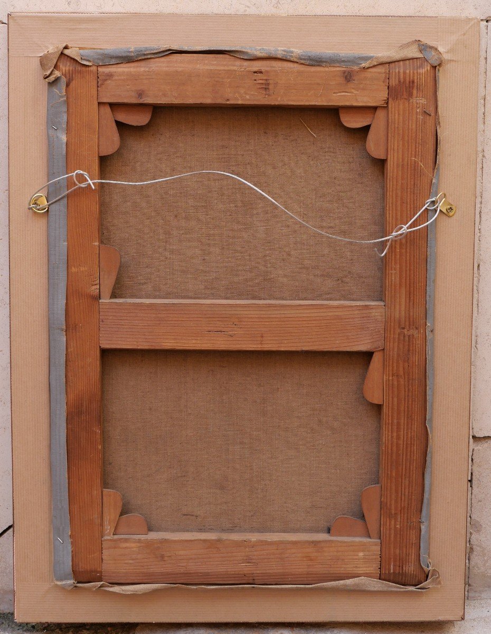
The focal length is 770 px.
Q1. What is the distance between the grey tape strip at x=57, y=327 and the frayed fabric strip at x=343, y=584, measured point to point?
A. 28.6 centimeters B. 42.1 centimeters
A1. B

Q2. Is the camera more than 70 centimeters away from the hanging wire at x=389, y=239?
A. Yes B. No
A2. A

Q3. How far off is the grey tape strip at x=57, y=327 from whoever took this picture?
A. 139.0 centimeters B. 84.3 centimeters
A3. B

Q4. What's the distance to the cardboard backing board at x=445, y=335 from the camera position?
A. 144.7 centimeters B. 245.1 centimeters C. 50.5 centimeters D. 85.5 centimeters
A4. D

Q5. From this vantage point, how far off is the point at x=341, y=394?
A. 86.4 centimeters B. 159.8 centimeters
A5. A

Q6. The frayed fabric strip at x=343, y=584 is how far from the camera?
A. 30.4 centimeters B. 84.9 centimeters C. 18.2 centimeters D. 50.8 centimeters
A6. B

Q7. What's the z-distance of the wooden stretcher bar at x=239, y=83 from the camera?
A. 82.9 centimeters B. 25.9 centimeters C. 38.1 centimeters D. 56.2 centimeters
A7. A

